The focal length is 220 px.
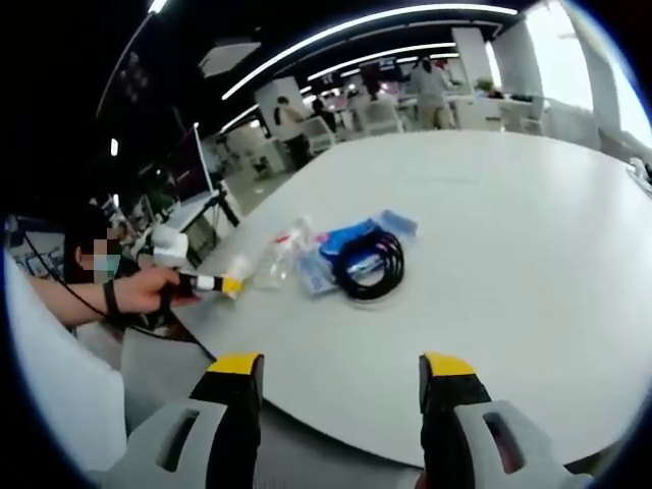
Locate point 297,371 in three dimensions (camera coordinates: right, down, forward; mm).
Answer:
(-50, 154, 251)

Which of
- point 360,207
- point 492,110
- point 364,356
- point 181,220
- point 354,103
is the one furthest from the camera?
point 354,103

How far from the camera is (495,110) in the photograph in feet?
6.230

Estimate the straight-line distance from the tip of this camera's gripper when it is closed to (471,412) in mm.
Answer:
89

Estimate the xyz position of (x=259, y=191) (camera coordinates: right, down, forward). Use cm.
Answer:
(-138.1, -113.8, 357.4)

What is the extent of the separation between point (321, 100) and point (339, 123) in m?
0.548

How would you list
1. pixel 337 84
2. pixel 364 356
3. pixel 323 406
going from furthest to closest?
1. pixel 337 84
2. pixel 364 356
3. pixel 323 406

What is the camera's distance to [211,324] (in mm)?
371

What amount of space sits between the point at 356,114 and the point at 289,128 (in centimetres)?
117.1

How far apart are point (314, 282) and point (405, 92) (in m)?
3.433

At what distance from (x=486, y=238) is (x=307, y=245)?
35.2cm

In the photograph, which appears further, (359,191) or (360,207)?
(359,191)

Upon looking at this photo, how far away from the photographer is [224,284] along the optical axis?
351mm

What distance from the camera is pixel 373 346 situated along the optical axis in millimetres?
246

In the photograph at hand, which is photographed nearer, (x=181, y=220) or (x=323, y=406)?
(x=323, y=406)

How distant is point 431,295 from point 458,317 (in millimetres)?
51

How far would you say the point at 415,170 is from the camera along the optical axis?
571 mm

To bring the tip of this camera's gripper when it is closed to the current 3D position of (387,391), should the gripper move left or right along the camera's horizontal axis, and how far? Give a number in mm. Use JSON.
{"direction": "right", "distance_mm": 45}

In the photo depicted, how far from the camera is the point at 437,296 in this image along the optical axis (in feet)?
0.871

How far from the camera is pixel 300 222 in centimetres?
46.2

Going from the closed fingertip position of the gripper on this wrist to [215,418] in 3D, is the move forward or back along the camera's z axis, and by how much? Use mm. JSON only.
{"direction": "back", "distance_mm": 82}

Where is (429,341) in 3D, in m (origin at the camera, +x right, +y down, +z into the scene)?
(0.110, 0.104, 0.224)

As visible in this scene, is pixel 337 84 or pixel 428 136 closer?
pixel 428 136

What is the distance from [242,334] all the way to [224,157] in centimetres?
542.1

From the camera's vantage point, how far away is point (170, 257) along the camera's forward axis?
283mm

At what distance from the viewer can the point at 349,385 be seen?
0.217 m

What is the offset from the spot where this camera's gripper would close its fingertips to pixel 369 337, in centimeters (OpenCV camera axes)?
(3.0, 5.0, 13.0)
